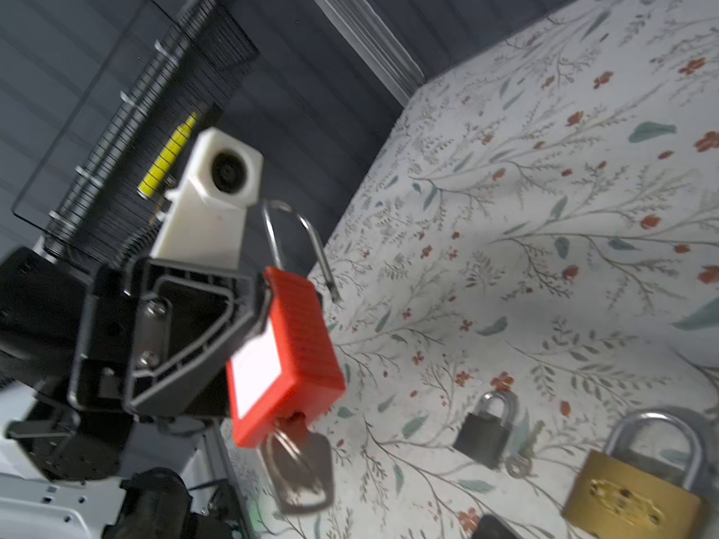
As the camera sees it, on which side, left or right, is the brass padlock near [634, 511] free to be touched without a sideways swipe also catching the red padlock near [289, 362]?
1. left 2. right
2.
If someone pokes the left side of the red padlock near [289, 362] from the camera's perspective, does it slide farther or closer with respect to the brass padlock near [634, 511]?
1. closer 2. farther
1.
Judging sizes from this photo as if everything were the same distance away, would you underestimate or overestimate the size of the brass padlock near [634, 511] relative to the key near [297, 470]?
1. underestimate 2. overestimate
1.
